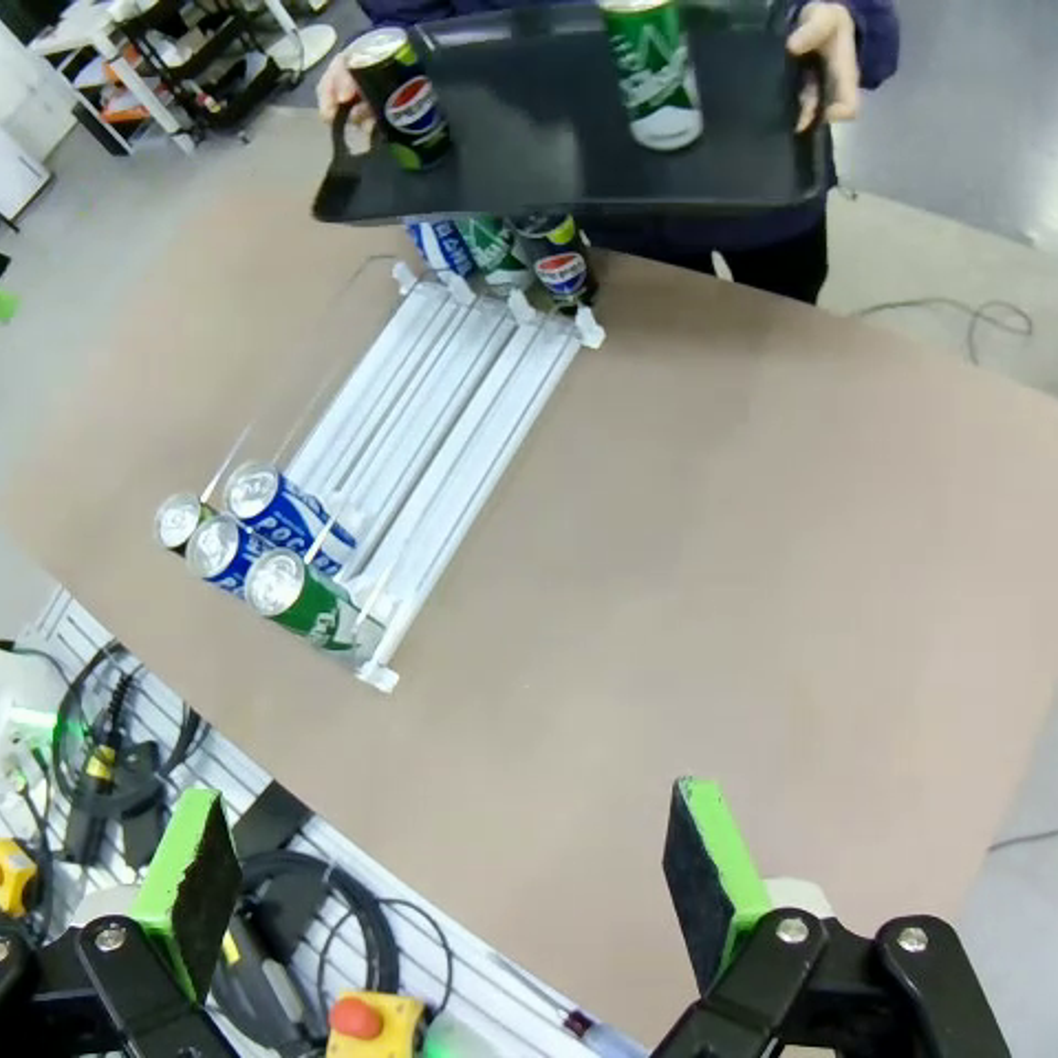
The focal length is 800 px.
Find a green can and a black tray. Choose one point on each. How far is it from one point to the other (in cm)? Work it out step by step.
Green can: at (287, 594), depth ≈ 55.8 cm
Black tray: at (523, 78), depth ≈ 61.9 cm
Difference across the image ≈ 47.9 cm
Depth difference = 61.9 - 55.8 = 6.1 cm
Total distance = sqrt(difference across the image^2 + depth difference^2) = sqrt(47.9^2 + 6.1^2) = 48.3 cm
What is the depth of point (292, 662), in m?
0.709
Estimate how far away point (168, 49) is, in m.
2.498
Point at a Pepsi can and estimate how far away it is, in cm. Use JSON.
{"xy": [278, 512], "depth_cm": 61.3}
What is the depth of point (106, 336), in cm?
103.8
